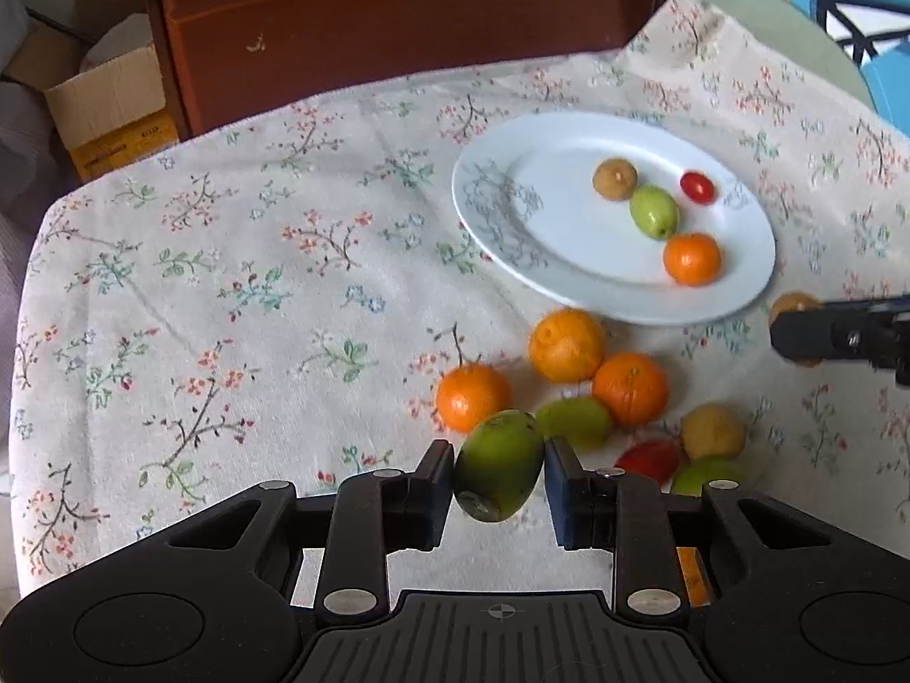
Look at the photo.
### Point to a yellowish fruit. If it isn't there, say "N/A".
713,433

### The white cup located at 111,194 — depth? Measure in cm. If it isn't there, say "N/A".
N/A

### At which pixel can you see a green fruit, and how far away, in cm? If it isn't there, say "N/A".
498,464, 14.4 cm

